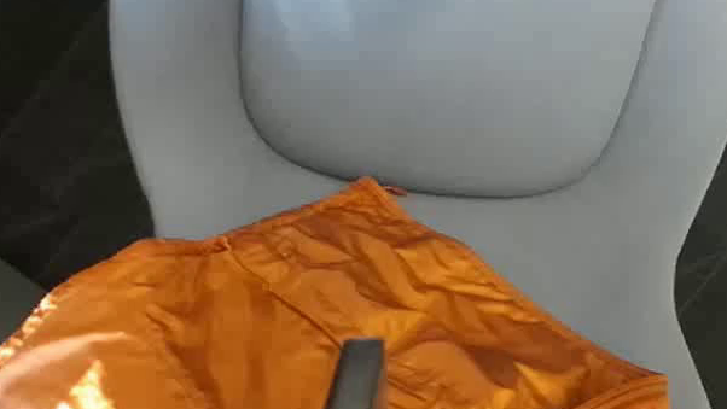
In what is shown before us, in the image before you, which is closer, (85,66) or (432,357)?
(432,357)

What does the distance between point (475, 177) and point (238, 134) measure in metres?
0.273

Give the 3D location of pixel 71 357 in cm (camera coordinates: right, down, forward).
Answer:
(-23.3, 12.5, 74.0)

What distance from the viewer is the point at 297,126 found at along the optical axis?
3.239 feet

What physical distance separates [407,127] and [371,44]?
0.361 ft

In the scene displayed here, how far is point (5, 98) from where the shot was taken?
131.6 cm

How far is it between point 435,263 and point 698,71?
37.5cm

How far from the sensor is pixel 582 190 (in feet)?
3.559

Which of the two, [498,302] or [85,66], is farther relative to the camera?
[85,66]

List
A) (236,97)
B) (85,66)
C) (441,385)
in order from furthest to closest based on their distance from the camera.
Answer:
1. (85,66)
2. (236,97)
3. (441,385)

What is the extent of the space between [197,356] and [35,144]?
689mm

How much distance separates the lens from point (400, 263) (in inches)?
37.02

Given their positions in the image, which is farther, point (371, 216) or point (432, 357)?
point (371, 216)

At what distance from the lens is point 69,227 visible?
137.0 centimetres

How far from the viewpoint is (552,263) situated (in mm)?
1036

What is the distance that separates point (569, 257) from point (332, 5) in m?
0.406

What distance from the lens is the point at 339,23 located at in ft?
2.956

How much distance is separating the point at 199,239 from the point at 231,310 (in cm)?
13.5

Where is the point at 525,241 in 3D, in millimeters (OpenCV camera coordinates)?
(196, 45, 1052)

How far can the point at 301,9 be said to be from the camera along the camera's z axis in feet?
2.949

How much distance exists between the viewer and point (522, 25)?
0.889 meters

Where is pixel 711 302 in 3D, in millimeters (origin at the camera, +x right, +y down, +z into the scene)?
(651, 182, 1590)

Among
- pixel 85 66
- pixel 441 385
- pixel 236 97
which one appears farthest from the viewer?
pixel 85 66
